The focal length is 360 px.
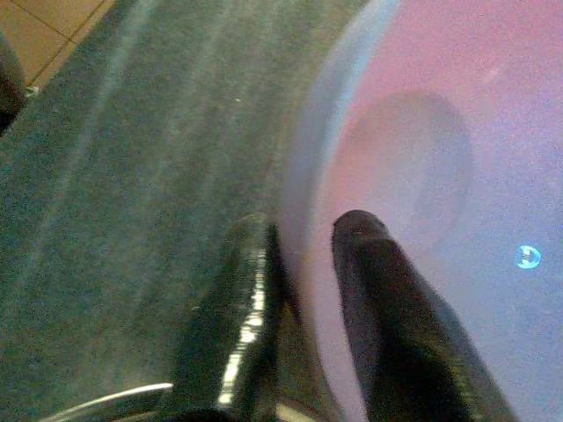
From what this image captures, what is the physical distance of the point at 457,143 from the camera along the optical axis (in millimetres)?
140

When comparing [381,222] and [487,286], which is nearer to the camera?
[381,222]

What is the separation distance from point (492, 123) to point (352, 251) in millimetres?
105

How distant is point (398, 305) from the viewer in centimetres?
6.1

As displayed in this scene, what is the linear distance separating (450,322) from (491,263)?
0.358 ft

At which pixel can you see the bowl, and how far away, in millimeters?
[440,175], 141 millimeters

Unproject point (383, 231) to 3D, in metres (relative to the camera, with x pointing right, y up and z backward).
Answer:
(0.023, -0.006, -0.079)

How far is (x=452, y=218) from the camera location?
14.6 centimetres

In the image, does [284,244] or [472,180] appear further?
[472,180]

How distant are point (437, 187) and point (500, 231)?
0.125ft

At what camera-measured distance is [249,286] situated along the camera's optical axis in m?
0.068

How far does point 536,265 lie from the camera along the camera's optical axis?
0.496 feet

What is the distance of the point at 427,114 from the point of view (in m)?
0.131

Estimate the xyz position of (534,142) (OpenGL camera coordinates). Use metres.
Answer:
(0.102, 0.025, -0.141)

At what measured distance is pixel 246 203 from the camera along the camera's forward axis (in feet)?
0.317

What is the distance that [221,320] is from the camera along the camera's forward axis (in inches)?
2.38

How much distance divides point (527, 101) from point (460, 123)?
2.6 centimetres
